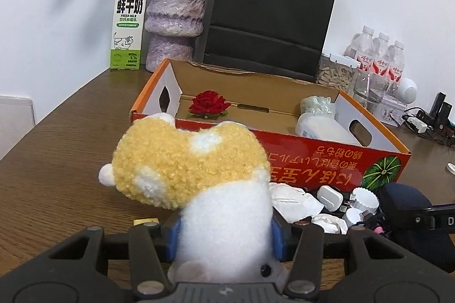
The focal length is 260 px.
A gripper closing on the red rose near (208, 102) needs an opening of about five centimetres.
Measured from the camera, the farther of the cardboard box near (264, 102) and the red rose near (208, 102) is the cardboard box.
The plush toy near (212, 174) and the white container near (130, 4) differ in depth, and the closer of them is the plush toy.
